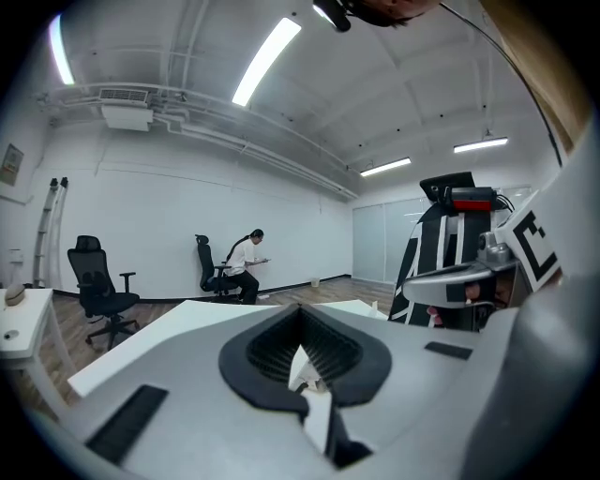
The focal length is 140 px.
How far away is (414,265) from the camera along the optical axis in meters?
0.26

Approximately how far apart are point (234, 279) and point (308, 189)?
2.89m

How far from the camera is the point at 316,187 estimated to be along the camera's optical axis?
12.882 ft

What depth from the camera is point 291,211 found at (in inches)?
131.20

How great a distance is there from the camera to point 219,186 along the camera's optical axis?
2.28 m

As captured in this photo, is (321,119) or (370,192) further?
(370,192)

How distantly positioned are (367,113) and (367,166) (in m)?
1.89

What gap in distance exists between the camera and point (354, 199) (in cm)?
468.1

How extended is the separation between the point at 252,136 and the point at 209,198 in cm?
159.3

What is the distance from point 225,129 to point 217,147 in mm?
380

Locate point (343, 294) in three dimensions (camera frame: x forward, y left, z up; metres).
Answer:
(2.968, -0.966, -1.264)

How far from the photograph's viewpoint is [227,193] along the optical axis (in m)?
2.37

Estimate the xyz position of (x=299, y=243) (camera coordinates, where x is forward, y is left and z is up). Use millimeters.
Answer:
(3468, 22, -118)

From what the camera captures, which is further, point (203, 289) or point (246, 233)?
point (246, 233)

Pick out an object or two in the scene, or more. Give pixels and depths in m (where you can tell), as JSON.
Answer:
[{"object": "office chair", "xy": [97, 286]}, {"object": "seated person", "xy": [246, 262], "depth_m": 2.100}]

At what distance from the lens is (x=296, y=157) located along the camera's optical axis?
10.671 ft

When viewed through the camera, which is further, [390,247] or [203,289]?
[390,247]

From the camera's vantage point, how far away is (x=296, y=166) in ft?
9.21
